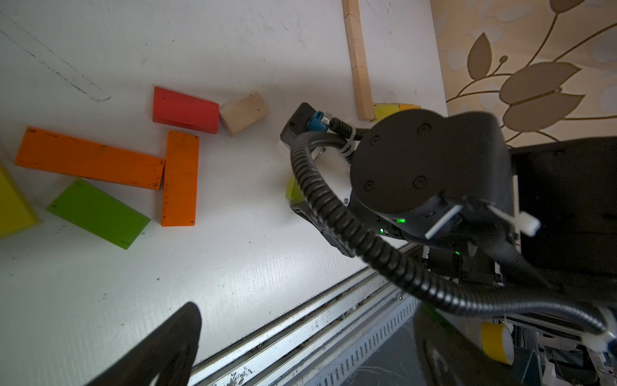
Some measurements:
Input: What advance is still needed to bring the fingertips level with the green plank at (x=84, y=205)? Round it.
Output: around 9 centimeters
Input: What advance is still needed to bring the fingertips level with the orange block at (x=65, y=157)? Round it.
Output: around 10 centimeters
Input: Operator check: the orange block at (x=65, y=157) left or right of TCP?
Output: left
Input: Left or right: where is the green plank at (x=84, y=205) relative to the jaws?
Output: left
